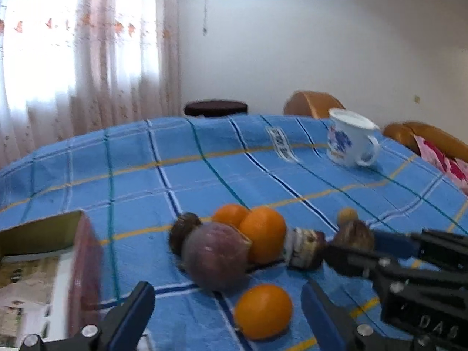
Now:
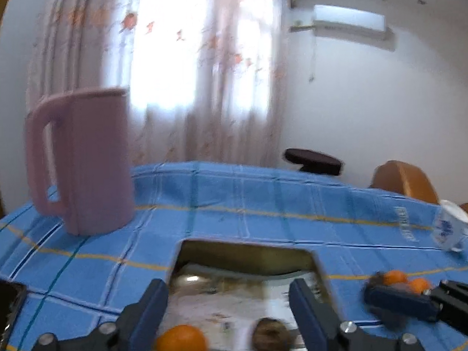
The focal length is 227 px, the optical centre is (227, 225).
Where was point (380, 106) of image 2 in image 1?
[281, 44]
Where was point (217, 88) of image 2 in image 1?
[98, 63]
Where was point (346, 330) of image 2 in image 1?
on the gripper
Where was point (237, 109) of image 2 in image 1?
[125, 79]
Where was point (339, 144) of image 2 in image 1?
[242, 88]
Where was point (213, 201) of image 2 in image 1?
[47, 183]
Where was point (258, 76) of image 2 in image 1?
[144, 40]
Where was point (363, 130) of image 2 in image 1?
[266, 70]
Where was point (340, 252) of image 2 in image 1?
[167, 198]
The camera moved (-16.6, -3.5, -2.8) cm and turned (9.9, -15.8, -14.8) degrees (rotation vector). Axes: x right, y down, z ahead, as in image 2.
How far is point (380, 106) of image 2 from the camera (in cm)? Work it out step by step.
In image 1: (281, 44)
Lens distortion: too large to triangulate
Depth ≈ 176.6 cm
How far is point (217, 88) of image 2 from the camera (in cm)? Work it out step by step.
In image 1: (98, 63)
Lens distortion: too large to triangulate
Depth ≈ 128.7 cm
